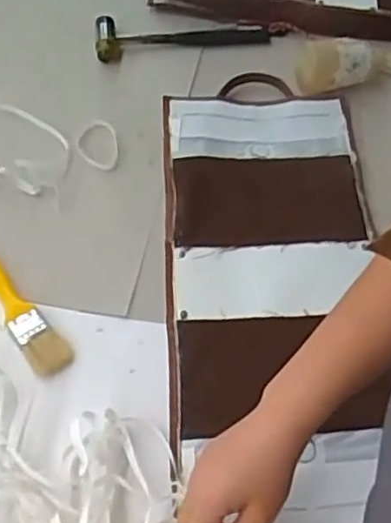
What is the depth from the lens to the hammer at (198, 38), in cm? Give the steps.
Edge pixels: (95, 38), (271, 38)
Physical span parallel to the image plane ≈ 24.6 cm
Span in pixels = 271 - 95 = 176 px
Focal length ≈ 650 px
Depth = focal length × physical span / span in pixels = 650 × 24.6 / 176 = 90.9 cm
